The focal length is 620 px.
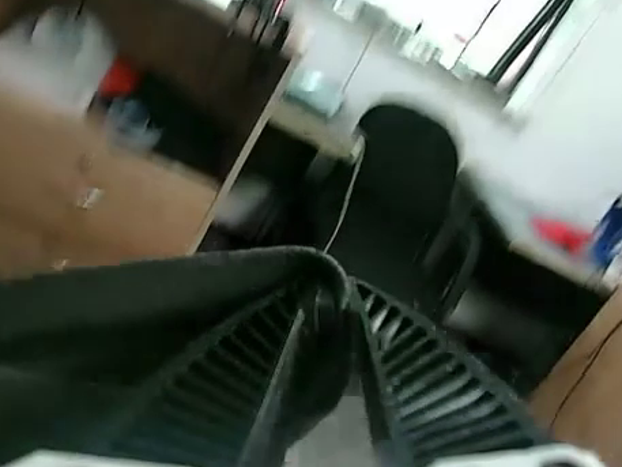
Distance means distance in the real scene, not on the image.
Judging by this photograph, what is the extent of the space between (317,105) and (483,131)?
2.730 ft

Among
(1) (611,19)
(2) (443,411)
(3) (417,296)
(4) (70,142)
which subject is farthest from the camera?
(1) (611,19)

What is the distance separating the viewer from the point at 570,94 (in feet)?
7.545

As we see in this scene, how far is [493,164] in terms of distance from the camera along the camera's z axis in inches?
95.28

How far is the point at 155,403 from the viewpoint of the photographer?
0.094 metres

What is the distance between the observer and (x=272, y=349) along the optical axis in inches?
4.22

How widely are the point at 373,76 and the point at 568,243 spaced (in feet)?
3.051

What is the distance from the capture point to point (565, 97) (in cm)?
230.6

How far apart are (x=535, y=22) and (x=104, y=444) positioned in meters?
2.442

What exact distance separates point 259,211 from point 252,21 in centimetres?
75.6

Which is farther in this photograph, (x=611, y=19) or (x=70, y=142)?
(x=611, y=19)

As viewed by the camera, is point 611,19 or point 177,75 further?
point 611,19

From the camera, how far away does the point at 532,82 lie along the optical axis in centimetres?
229.9

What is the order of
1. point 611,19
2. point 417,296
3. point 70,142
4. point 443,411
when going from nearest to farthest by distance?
point 443,411
point 70,142
point 417,296
point 611,19

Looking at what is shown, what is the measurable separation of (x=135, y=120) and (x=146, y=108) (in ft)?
0.227

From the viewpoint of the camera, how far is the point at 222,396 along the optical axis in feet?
0.317

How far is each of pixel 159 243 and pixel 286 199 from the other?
2.145 ft

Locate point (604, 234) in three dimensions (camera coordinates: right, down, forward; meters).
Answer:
(0.986, 0.006, 2.018)

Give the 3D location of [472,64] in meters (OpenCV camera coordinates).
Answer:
(0.625, -0.651, 2.312)

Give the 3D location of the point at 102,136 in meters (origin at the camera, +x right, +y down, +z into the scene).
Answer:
(-0.459, -0.215, 1.391)

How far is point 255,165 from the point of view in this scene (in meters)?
2.051

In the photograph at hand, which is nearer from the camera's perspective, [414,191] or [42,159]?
[42,159]

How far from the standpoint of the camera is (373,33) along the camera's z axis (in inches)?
89.58
